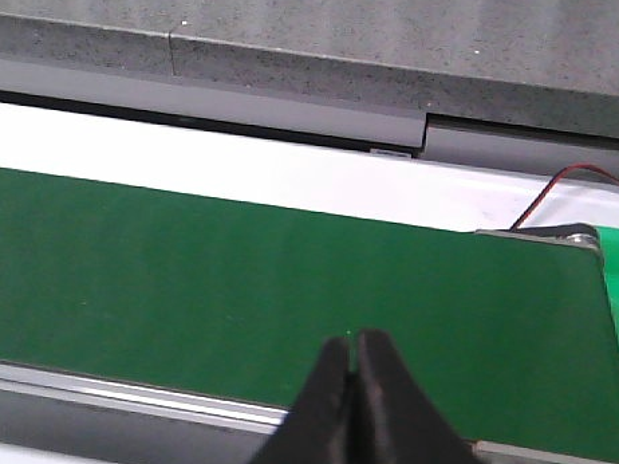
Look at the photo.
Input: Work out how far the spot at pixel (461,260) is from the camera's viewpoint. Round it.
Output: around 39 cm
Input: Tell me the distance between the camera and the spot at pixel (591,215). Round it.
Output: around 54 cm
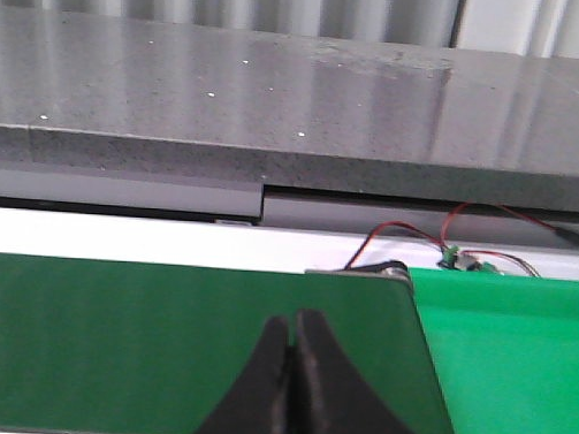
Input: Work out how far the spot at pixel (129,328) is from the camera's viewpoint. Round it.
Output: around 34 cm
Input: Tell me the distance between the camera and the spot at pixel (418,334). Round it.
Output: around 36 cm
